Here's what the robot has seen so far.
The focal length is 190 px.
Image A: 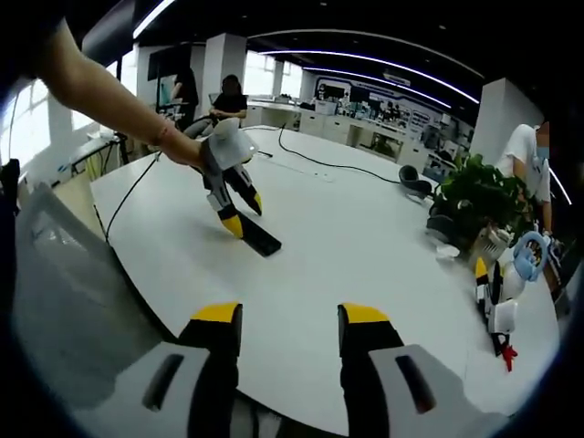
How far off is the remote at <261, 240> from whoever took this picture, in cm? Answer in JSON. {"estimate_cm": 33.6}
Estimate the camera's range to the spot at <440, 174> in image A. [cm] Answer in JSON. {"estimate_cm": 259.9}
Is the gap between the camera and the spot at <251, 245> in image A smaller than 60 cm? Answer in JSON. {"estimate": true}
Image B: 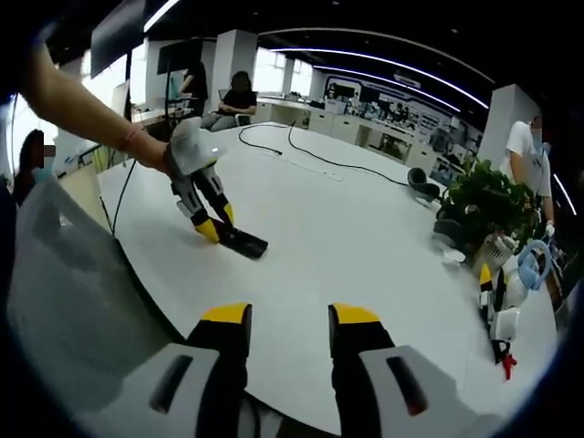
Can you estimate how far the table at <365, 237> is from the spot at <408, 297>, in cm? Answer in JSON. {"estimate_cm": 15.9}
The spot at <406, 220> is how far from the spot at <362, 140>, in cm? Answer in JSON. {"estimate_cm": 281.7}
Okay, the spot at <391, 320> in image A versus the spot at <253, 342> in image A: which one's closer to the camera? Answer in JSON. {"estimate": "spot at <253, 342> in image A"}
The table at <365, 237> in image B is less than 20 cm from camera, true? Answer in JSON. {"estimate": false}
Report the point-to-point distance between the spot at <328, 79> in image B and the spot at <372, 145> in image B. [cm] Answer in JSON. {"estimate_cm": 358.5}
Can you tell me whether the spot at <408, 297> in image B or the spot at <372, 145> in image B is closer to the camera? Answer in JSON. {"estimate": "spot at <408, 297> in image B"}
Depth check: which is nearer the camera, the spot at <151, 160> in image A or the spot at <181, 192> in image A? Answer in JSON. {"estimate": "spot at <181, 192> in image A"}
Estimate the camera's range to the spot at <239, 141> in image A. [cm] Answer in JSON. {"estimate_cm": 26.6}
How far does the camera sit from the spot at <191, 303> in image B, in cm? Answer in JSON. {"estimate_cm": 22.7}
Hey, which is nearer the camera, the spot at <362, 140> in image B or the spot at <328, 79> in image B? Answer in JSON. {"estimate": "spot at <362, 140> in image B"}
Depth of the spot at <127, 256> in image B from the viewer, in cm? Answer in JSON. {"estimate_cm": 25.5}
